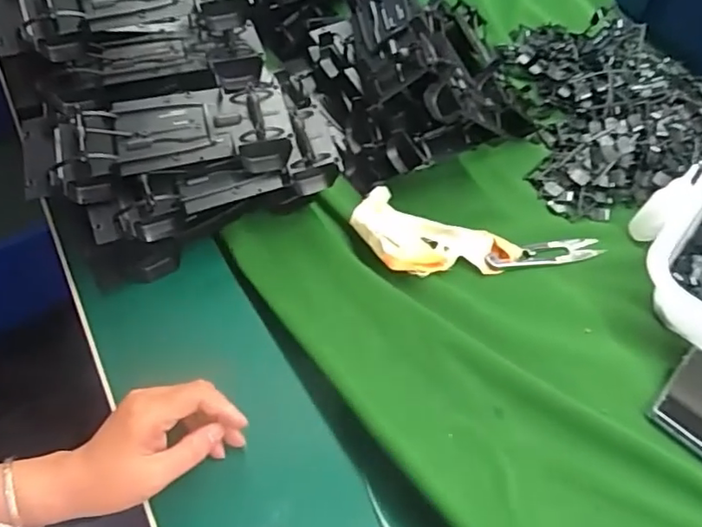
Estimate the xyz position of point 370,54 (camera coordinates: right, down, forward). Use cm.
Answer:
(1.7, -18.1, 48.9)

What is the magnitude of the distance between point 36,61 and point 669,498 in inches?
21.51

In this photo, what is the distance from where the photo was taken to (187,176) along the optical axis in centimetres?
43.2

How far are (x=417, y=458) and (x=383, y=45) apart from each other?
33.2 centimetres

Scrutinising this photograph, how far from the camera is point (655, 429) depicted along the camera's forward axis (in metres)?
0.403

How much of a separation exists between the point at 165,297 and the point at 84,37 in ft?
0.691

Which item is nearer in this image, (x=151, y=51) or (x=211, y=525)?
(x=211, y=525)

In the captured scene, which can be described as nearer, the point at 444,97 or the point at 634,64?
the point at 444,97

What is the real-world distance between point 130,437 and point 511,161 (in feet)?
1.333

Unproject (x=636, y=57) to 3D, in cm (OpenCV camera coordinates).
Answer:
(30.0, -21.6, 59.6)

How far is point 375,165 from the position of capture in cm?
50.9

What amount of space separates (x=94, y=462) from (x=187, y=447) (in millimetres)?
55

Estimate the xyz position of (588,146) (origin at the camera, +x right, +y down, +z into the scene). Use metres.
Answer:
(0.215, -0.106, 0.514)

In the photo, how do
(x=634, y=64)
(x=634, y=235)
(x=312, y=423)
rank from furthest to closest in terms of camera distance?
(x=634, y=64), (x=634, y=235), (x=312, y=423)

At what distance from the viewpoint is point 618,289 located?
1.535ft

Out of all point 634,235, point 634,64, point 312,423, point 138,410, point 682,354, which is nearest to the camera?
point 138,410

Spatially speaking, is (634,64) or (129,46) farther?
(634,64)

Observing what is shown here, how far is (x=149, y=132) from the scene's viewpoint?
0.423 meters

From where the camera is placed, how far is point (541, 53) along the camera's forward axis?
584 mm

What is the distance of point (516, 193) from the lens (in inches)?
20.51

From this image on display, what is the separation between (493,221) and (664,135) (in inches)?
7.51

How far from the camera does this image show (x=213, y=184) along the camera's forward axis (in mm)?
437

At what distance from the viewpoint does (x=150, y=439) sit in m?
0.344
